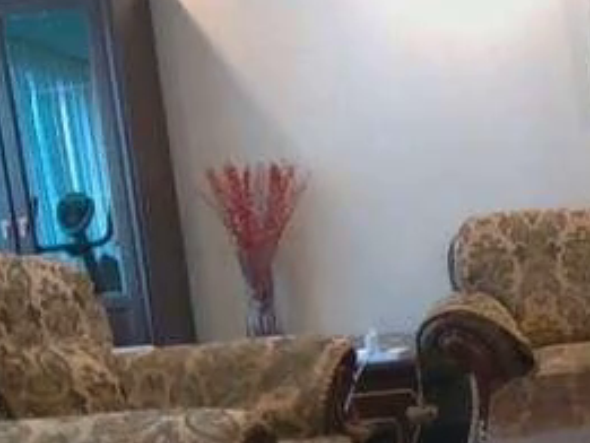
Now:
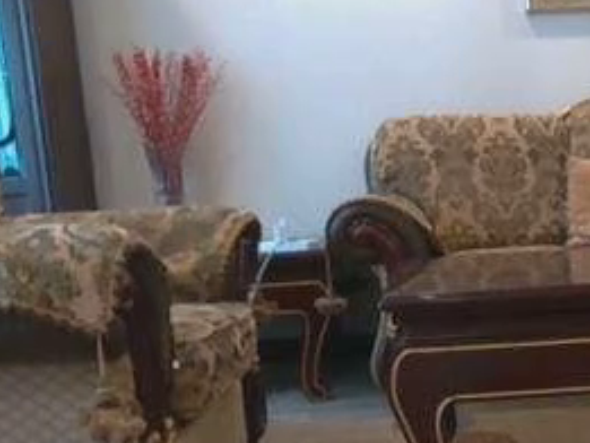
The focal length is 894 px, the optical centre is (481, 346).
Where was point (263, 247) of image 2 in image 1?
[356, 360]
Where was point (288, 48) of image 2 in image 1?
[370, 151]
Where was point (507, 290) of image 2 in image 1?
out of view
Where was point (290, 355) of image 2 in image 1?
out of view
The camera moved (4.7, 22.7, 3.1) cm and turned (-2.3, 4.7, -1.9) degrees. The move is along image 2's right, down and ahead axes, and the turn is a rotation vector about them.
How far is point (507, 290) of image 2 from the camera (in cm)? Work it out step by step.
Match in image 1: out of view, so can't triangulate
Depth ≈ 161.4 cm
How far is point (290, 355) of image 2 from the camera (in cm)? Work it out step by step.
Match in image 1: out of view, so can't triangulate
Depth ≈ 356.9 cm
